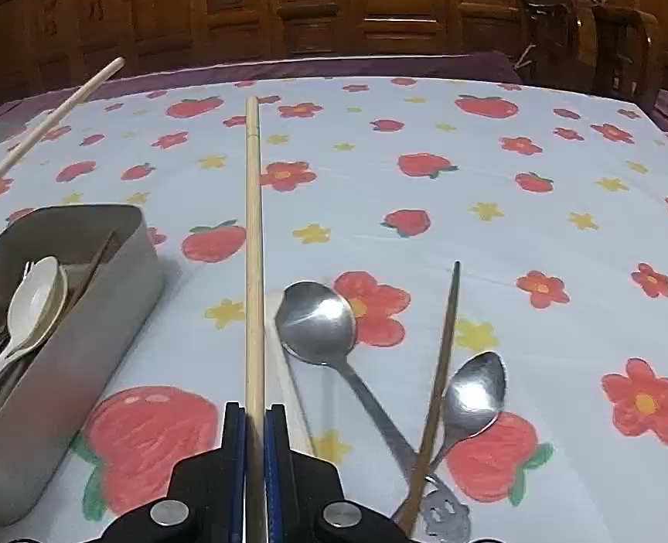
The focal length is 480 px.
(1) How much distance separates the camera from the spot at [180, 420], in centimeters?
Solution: 22.5 cm
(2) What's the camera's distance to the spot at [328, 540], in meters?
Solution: 0.074 m
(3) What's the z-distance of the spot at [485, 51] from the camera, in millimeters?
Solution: 1137 mm
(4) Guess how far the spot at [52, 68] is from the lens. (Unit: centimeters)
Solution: 139.2 cm
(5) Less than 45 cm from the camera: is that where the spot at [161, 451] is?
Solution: yep
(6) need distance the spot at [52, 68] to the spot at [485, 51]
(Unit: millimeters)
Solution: 1432 mm
